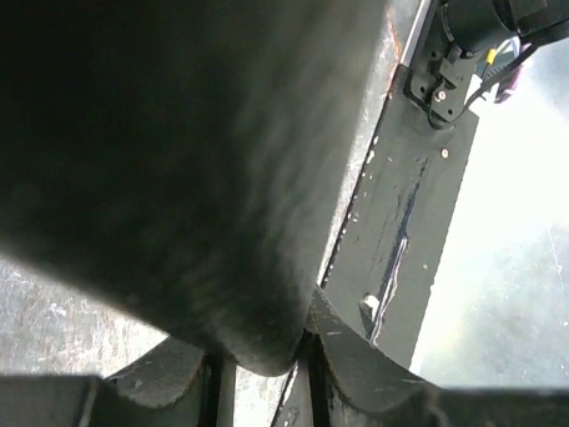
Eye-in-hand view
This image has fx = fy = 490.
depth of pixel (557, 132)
22.9 in
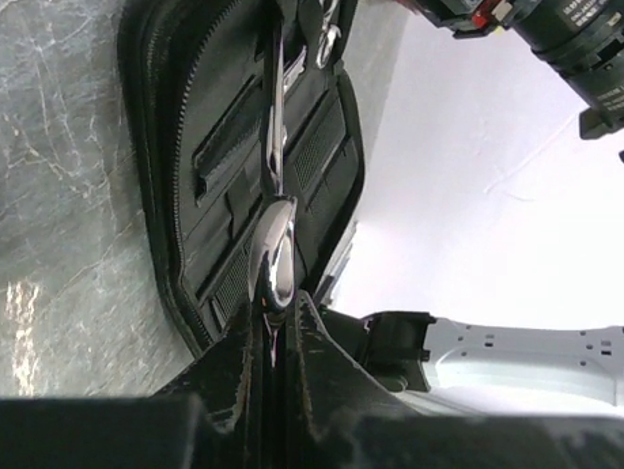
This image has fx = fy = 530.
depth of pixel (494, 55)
30.3 in
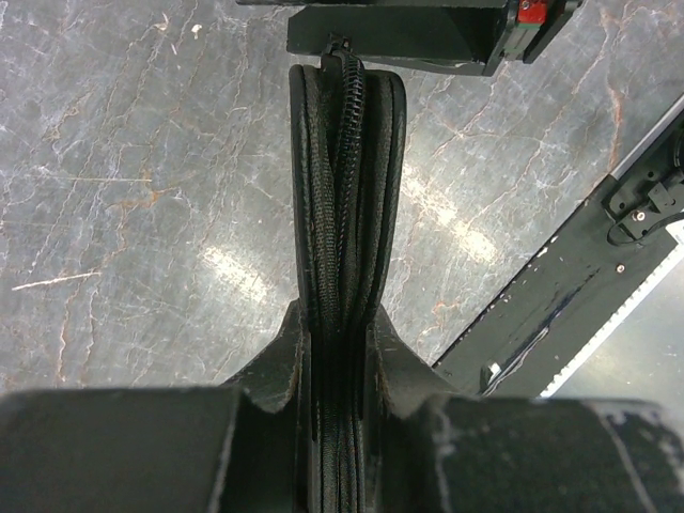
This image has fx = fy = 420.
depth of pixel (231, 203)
13.9 in
